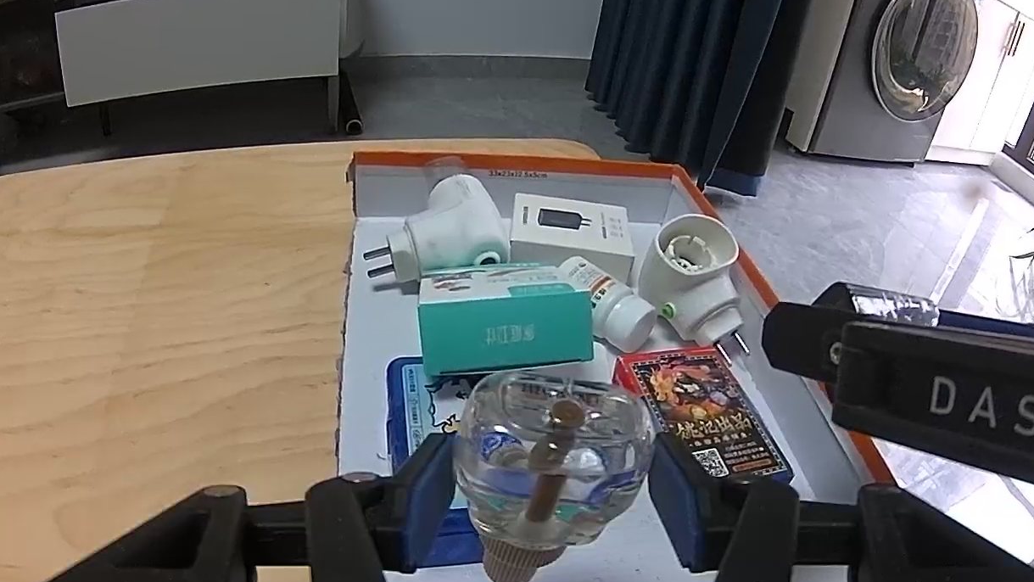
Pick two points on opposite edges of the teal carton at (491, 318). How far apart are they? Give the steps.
True size ≈ 7.0 cm
Opposite edges: (418, 329), (593, 304)
Size in the image = sqrt((593 - 418)^2 + (329 - 304)^2) = 177 px
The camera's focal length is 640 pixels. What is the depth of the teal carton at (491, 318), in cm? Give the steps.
Depth = focal length * true size / size in the image = 640 * 7.0 / 177 = 25.3 cm
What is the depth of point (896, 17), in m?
1.42
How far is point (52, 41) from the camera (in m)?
0.97
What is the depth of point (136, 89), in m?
1.02
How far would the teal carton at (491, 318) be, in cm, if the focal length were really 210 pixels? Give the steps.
Depth = focal length * true size / size in the image = 210 * 7.0 / 177 = 8.3 cm
